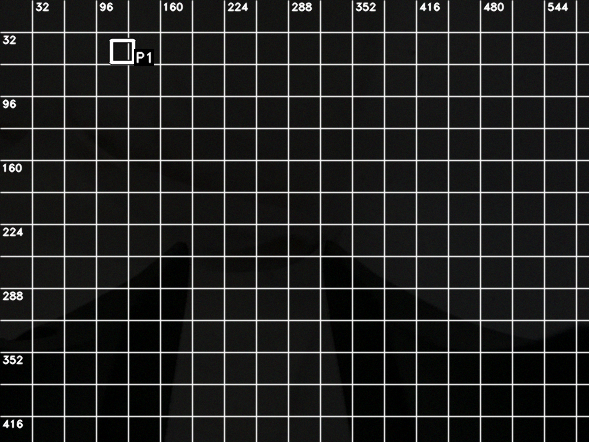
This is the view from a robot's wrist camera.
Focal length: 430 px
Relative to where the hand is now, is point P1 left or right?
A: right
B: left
B: left

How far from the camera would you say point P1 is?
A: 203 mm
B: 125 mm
A: 203 mm

